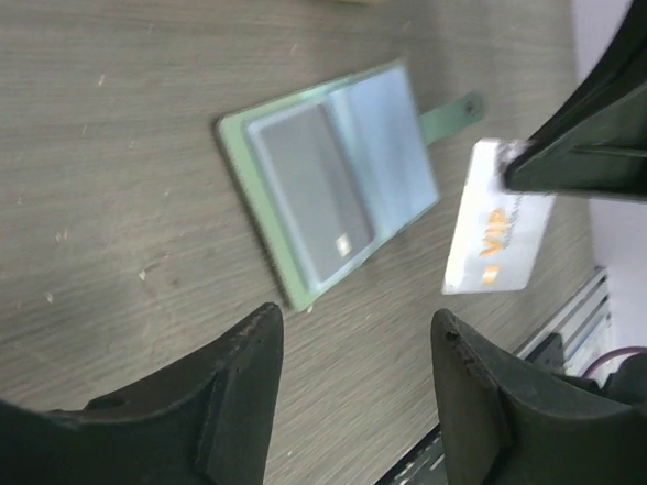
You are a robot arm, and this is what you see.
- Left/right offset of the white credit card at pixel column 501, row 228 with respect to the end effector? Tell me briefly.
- About 7.5cm right.
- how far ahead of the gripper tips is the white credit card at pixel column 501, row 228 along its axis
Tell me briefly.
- 9.0cm from the fingertips.
